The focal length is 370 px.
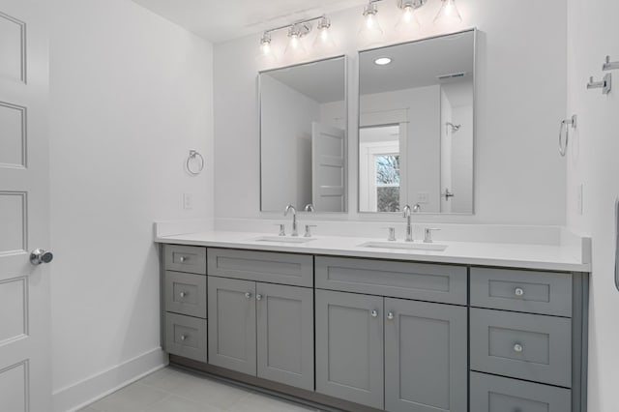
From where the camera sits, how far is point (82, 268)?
2.11 m

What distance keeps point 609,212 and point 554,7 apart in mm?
1440

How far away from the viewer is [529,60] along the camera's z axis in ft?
6.67

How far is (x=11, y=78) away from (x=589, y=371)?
2.63 metres

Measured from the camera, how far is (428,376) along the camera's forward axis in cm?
171

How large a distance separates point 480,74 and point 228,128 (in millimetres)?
1847

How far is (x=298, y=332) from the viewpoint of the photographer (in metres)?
2.04

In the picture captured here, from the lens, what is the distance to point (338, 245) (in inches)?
82.5

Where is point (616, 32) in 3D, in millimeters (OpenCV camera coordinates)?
(806, -456, 982)

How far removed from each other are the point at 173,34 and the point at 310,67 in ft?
3.34

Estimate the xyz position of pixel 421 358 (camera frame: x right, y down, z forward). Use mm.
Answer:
(515, 703, 1727)

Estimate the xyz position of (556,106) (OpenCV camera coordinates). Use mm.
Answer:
(1308, -525, 1981)

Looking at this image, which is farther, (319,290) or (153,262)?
(153,262)

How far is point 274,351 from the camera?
2113 mm

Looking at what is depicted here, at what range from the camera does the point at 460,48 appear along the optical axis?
7.20 feet

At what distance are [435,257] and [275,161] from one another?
153 cm

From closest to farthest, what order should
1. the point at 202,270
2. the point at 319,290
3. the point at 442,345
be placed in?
the point at 442,345, the point at 319,290, the point at 202,270

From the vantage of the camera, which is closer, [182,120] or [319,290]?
[319,290]

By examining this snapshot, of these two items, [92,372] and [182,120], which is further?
[182,120]

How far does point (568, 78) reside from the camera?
1.91 metres

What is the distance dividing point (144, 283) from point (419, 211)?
185 cm

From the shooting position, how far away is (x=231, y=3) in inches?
95.8

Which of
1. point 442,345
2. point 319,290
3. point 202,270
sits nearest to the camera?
point 442,345
